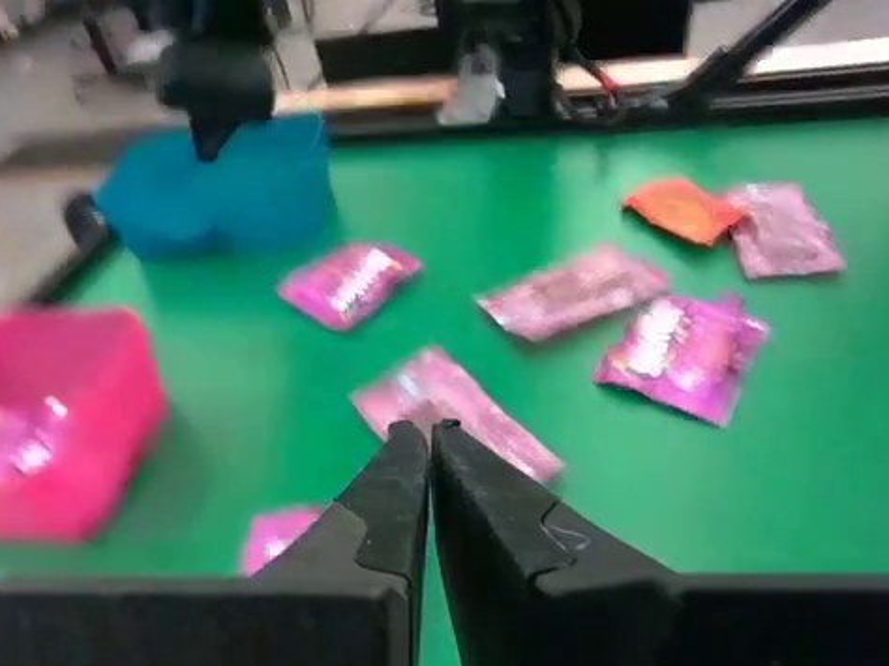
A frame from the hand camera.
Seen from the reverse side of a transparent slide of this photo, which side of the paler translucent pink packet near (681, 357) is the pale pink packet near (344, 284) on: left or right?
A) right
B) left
A
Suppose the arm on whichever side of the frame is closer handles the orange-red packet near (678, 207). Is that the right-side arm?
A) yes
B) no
A
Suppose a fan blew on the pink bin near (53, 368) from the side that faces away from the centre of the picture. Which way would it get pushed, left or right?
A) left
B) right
B
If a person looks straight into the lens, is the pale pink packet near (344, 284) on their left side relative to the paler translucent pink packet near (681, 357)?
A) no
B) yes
A
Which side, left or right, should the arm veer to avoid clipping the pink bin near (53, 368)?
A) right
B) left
A
